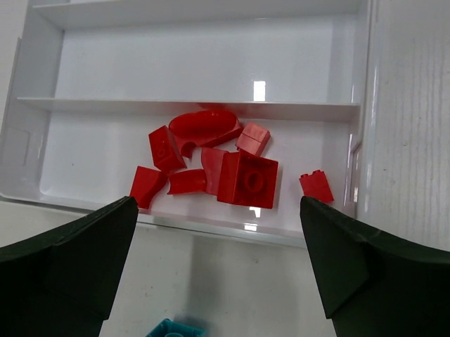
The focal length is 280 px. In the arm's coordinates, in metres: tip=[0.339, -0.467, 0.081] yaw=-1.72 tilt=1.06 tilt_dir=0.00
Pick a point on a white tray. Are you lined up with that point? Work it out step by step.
White tray: pixel (107, 70)
Where the gripper would land if lowered straight down: (226, 203)
Error right in the image ≈ -0.113 m
Error up in the image ≈ 0.119 m
Image right, in the arm's axes = (cos(yaw), sin(yaw)) = (cos(-1.72), sin(-1.72)) = (-0.149, -0.989)
Image up, in the arm's axes = (-sin(yaw), cos(yaw)) = (0.989, -0.149)
Move = error right × image right + error up × image up = -0.113 × (-0.149, -0.989) + 0.119 × (0.989, -0.149) = (0.135, 0.094) m
New position = tip + move = (0.339, -0.467) + (0.135, 0.094) = (0.474, -0.373) m
Length of the move = √(0.135² + 0.094²) = 0.165 m
Lined up (within 0.02 m)? 0.165 ≥ 0.02, so no
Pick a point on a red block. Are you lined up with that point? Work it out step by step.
Red block: pixel (247, 182)
Where the gripper would land if lowered straight down: (226, 203)
Error right in the image ≈ 0.013 m
Error up in the image ≈ 0.012 m
Image right, in the arm's axes = (cos(yaw), sin(yaw)) = (cos(-1.72), sin(-1.72)) = (-0.149, -0.989)
Image up, in the arm's axes = (-sin(yaw), cos(yaw)) = (0.989, -0.149)
Move = error right × image right + error up × image up = 0.013 × (-0.149, -0.989) + 0.012 × (0.989, -0.149) = (0.010, -0.015) m
New position = tip + move = (0.339, -0.467) + (0.010, -0.015) = (0.349, -0.482) m
Length of the move = √(0.010² + (-0.015)²) = 0.018 m
Lined up (within 0.02 m)? 0.018 < 0.02, so yes
